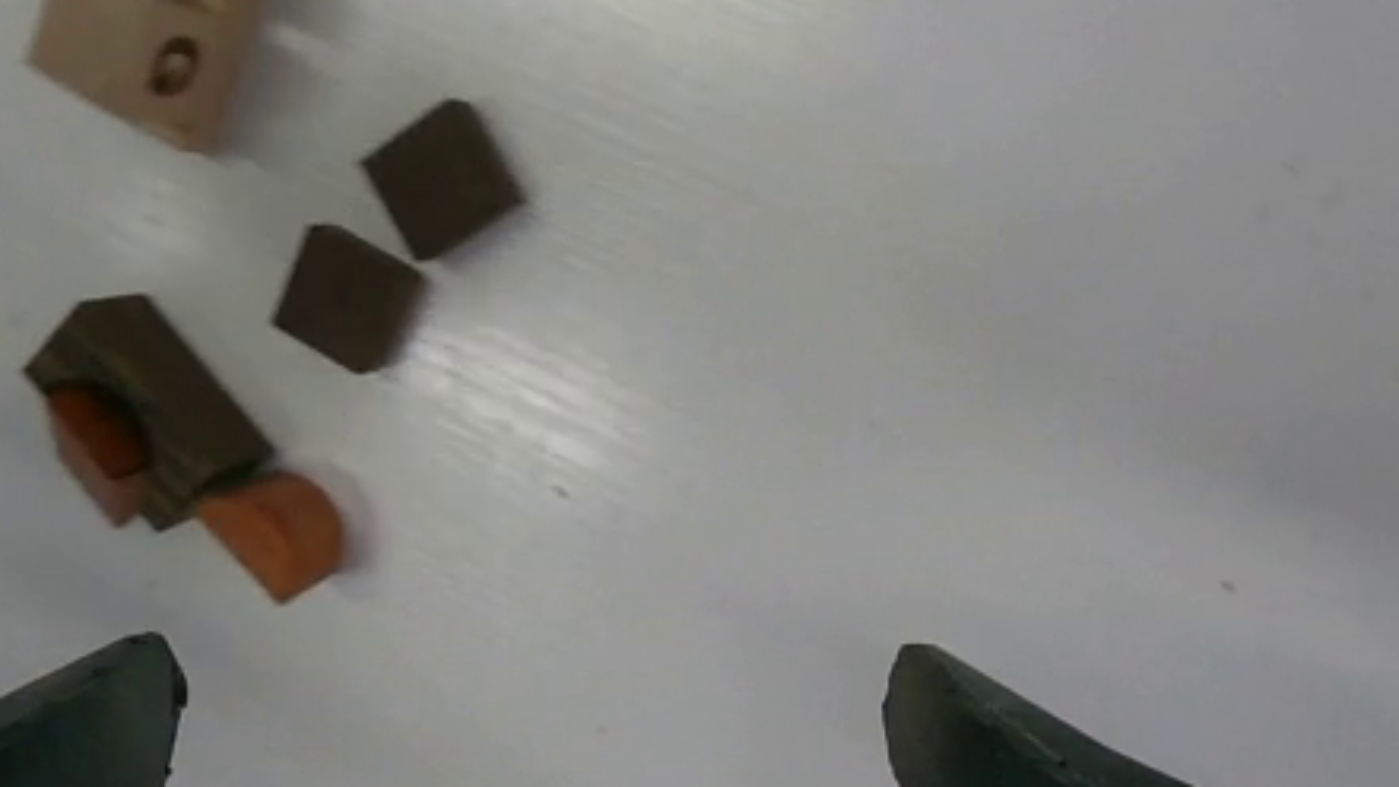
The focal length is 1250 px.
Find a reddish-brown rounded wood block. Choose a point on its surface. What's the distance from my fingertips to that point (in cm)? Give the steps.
Where the fingertips would meet: pixel (525, 666), depth: about 14.9 cm
Reddish-brown rounded wood block: pixel (280, 525), depth: about 33.6 cm
Forward = object depth - fingertip depth = 33.6 - 14.9 = 18.7 cm
Right of the fingertips: about -7.3 cm
Down from the fingertips: about -1.5 cm
Straight-line distance = sqrt(forward^2 + right^2 + down^2) = sqrt(18.7^2 + (-7.3)^2 + (-1.5)^2) = 20.1 cm
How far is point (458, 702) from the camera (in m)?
0.36
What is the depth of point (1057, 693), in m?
0.31
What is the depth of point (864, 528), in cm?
31.4
